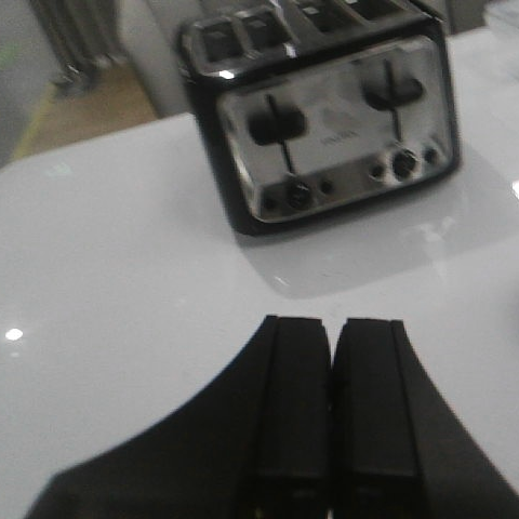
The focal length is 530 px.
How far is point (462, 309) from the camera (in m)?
0.442
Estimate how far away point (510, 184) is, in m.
0.572
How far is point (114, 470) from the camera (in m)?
0.065
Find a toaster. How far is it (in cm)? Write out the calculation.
Location: (320, 97)
Edges: (202, 133), (445, 53)
Size in the image = √((445 - 202)² + (133 - 53)²) = 256 px
Real size ≈ 23.8 cm
Depth = focal length · real size / size in the image = 530 · 23.8 / 256 = 49.3 cm
